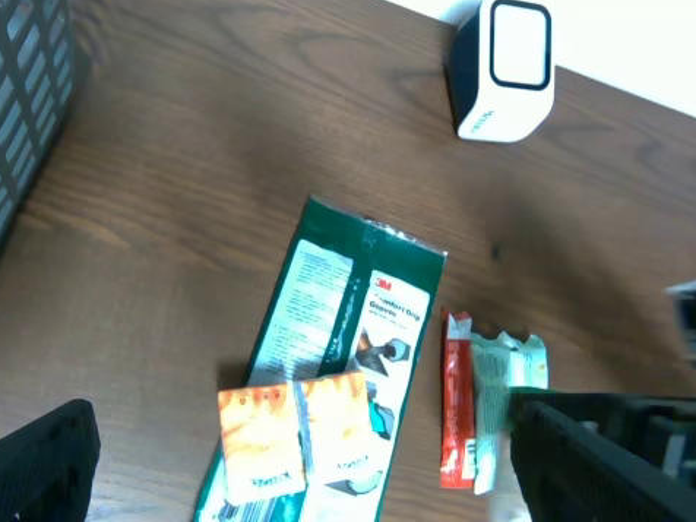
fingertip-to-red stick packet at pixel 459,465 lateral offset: right 132 mm
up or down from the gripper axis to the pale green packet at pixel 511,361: down
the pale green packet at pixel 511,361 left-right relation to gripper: right
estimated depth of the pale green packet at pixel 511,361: 413 mm
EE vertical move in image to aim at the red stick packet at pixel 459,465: down
